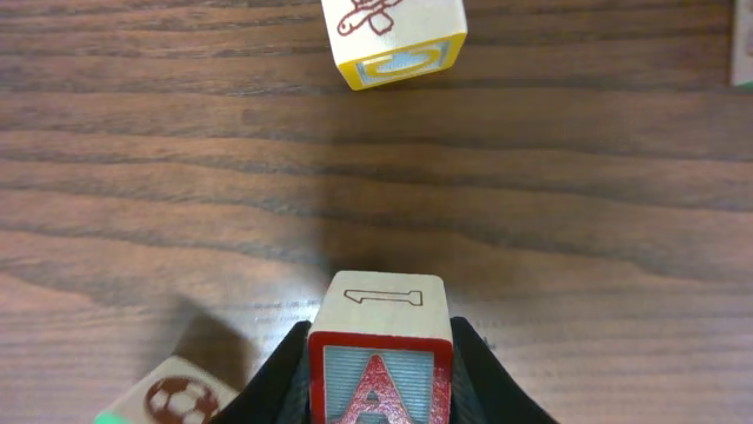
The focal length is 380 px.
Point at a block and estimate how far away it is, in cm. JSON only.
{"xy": [395, 37], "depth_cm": 8.2}
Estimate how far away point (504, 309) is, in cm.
11.5
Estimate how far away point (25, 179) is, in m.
0.125
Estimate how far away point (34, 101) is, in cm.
12.2
